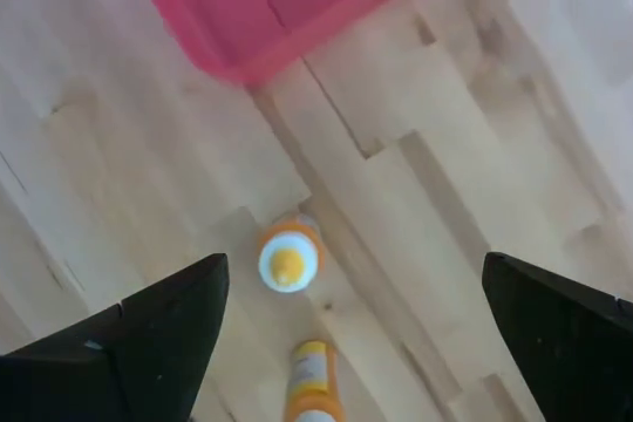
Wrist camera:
A curtain is lowered over the photo from its top edge. Which of the orange-capped bottle located at (307, 375) or the yellow-capped bottle located at (287, 260) gets covered first?
the yellow-capped bottle
If the photo is rotated 90 degrees clockwise, which ends up farther right: the yellow-capped bottle located at (287, 260) or the orange-capped bottle located at (307, 375)?
the yellow-capped bottle
